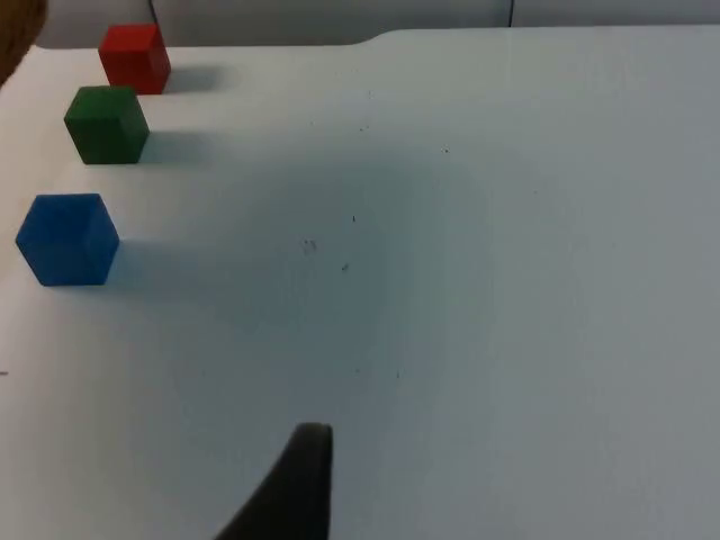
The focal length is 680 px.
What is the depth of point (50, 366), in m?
0.48
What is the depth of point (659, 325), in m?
0.48
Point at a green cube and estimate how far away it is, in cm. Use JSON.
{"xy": [107, 125], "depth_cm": 59.7}
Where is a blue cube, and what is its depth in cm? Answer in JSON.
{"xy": [68, 239], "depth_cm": 49.6}
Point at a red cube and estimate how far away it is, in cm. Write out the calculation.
Position in the image: (136, 57)
Endpoints: (102, 62), (168, 57)
Size in pixels = √((168 - 102)² + (62 - 57)²) = 66 px
Physical size ≈ 6.6 cm
Depth = focal length × physical size / size in pixels = 680 × 6.6 / 66 = 68.0 cm
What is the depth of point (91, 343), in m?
0.49
